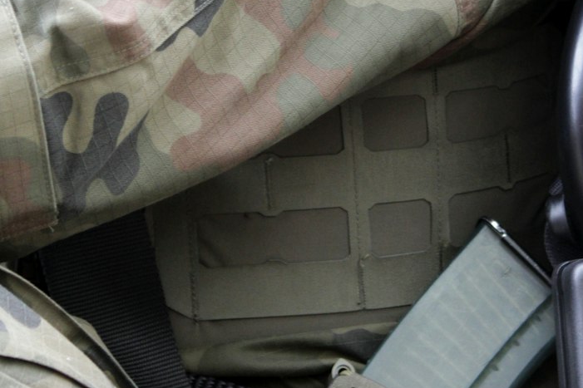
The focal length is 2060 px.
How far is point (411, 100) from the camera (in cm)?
118.8
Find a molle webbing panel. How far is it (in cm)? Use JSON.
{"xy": [369, 197], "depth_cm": 117.8}
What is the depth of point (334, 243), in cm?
117.5
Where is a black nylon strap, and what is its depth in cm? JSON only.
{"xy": [135, 324], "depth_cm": 110.5}
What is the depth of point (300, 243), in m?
1.171
